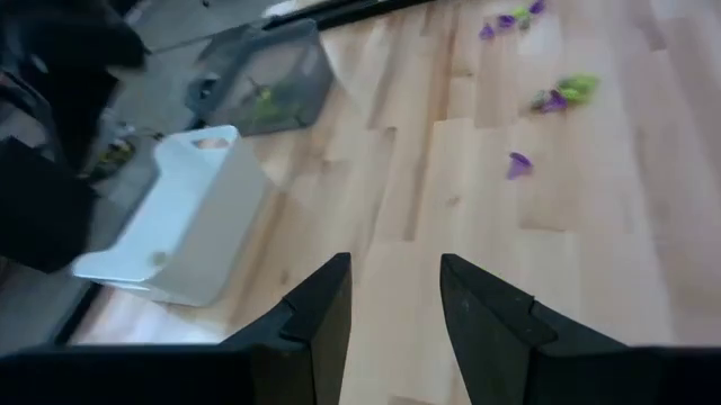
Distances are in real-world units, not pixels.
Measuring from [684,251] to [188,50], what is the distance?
4045 millimetres

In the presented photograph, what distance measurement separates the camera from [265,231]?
1.355 ft

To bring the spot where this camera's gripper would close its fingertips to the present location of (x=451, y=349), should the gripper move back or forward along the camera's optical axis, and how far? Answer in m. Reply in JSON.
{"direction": "forward", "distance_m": 0.156}

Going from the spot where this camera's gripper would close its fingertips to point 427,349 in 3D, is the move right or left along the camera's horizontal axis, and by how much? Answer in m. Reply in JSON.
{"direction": "right", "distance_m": 0.037}

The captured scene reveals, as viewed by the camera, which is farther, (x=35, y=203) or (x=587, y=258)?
(x=35, y=203)

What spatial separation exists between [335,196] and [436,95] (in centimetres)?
17.3

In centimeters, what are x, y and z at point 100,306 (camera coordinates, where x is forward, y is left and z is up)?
(44.7, 32.6, -12.5)

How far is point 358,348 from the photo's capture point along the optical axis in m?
0.29

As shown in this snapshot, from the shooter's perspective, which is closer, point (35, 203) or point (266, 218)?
point (266, 218)

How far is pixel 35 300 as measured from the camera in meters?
2.04

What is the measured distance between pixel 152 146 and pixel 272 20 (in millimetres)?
2300

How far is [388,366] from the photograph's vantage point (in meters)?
0.28

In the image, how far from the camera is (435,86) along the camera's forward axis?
447 mm

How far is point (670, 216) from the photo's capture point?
0.26 meters

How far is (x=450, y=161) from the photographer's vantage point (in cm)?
36.9

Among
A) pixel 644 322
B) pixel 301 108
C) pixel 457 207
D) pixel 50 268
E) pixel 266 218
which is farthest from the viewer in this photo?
pixel 50 268

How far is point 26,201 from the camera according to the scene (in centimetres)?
194.4

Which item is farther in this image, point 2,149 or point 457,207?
point 2,149

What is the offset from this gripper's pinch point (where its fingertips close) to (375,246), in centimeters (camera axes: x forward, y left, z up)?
(23.3, -0.1, -2.0)

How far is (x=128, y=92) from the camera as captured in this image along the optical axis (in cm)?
343.6

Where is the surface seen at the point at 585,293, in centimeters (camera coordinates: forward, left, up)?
(25.3, -15.5, -6.1)

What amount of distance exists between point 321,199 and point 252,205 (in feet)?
0.28

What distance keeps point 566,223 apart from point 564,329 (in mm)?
257

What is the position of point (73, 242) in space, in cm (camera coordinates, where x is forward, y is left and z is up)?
(210.1, 168.8, -21.4)

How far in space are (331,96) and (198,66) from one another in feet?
10.05

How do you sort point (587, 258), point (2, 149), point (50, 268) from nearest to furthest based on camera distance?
point (587, 258), point (2, 149), point (50, 268)

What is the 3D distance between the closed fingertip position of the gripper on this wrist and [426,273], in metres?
0.21
